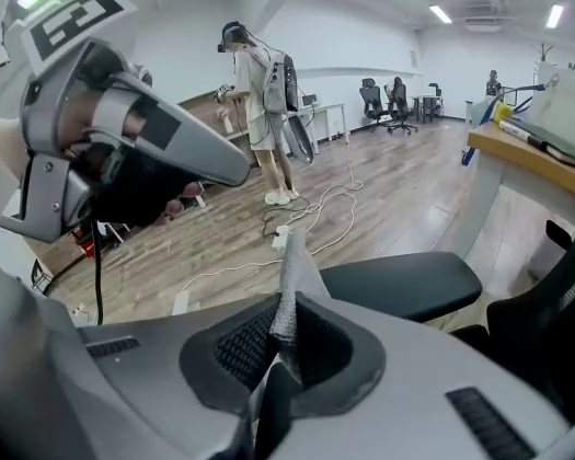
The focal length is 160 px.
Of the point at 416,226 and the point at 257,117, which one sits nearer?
the point at 416,226

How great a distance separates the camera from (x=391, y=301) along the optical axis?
0.15 metres

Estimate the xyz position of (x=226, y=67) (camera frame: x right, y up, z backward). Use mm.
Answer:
(-906, 2316, -1648)

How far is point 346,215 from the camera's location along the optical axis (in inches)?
49.01

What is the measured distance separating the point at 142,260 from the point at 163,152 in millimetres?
2056

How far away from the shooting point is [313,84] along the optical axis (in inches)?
91.51

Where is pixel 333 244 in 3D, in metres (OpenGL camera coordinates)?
(0.300, -0.099, -1.059)

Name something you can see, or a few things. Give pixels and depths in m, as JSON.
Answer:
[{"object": "grey cloth", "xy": [290, 269], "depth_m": 0.114}]

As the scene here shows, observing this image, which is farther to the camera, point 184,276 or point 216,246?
point 216,246

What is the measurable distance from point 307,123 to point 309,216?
2214mm

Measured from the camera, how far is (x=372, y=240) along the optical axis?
3.251ft

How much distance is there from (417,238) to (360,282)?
1.03 meters

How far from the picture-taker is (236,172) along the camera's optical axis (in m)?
0.11

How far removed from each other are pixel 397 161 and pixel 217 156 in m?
2.33

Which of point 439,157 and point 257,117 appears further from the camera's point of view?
point 439,157

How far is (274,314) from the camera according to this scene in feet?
0.32

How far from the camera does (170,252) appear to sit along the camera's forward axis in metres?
1.44

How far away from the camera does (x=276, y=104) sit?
1.01m
